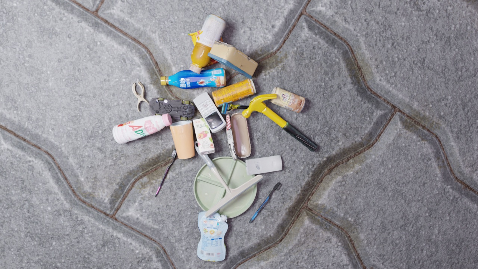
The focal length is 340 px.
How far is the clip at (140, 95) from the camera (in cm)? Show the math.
Endpoints: (132, 84), (140, 110)
Actual size ≈ 9.5 cm
Size in pixels = √((140 − 132)² + (110 − 84)²) = 27 px
Depth = focal length × actual size / size in pixels = 340 × 9.5 / 27 = 119.6 cm
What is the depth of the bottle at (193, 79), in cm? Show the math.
Endpoints: (160, 80), (225, 77)
Actual size ≈ 22.2 cm
Size in pixels = √((225 − 160)² + (80 − 77)²) = 65 px
Depth = focal length × actual size / size in pixels = 340 × 22.2 / 65 = 116.1 cm
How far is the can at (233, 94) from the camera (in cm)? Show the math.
Endpoints: (213, 99), (254, 85)
Actual size ≈ 15.0 cm
Size in pixels = √((254 − 213)² + (99 − 85)²) = 43 px
Depth = focal length × actual size / size in pixels = 340 × 15.0 / 43 = 118.6 cm
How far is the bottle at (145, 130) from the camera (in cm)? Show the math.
Endpoints: (113, 136), (171, 118)
Actual size ≈ 20.6 cm
Size in pixels = √((171 − 113)² + (136 − 118)²) = 61 px
Depth = focal length × actual size / size in pixels = 340 × 20.6 / 61 = 114.8 cm
